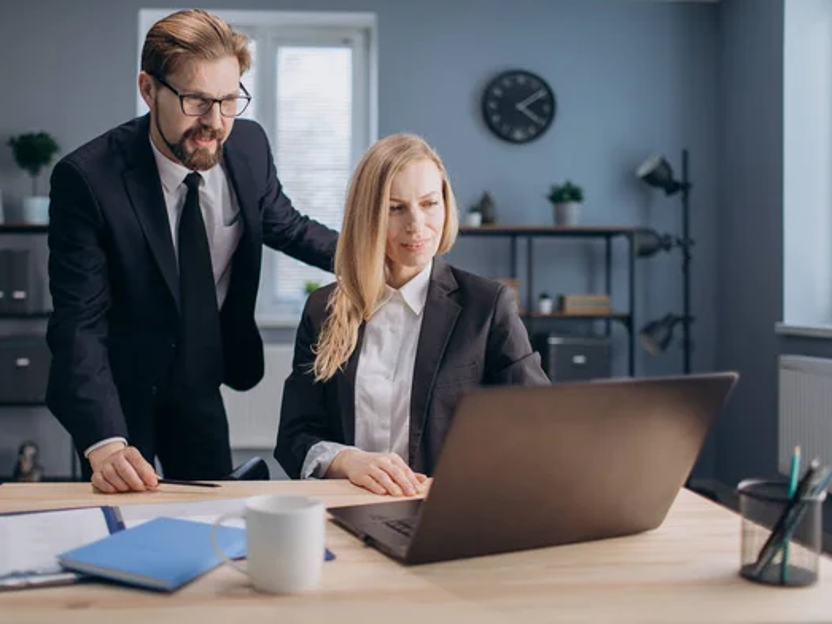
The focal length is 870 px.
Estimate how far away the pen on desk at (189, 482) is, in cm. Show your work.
Edge pixels: (158, 480), (220, 485)
Actual size ≈ 9.1 cm
Apparent size = √((220 - 158)² + (485 - 480)²) = 62 px
Distance from the camera = focal length · actual size / apparent size = 870 · 9.1 / 62 = 127.7 cm
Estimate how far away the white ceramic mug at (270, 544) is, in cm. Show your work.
Edge pixels: (210, 542), (325, 542)
Actual size ≈ 10.6 cm
Apparent size = 325 - 210 = 115 px
Distance from the camera = focal length · actual size / apparent size = 870 · 10.6 / 115 = 80.2 cm
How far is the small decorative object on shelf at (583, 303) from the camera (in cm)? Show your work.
Edge pixels: (560, 305), (611, 305)
Actual size ≈ 23.6 cm
Apparent size = 611 - 560 = 51 px
Distance from the camera = focal length · actual size / apparent size = 870 · 23.6 / 51 = 402.6 cm
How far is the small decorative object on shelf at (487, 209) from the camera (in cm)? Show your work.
Edge pixels: (483, 191), (489, 224)
Actual size ≈ 15.7 cm
Apparent size = √((489 - 483)² + (224 - 191)²) = 34 px
Distance from the camera = focal length · actual size / apparent size = 870 · 15.7 / 34 = 401.7 cm
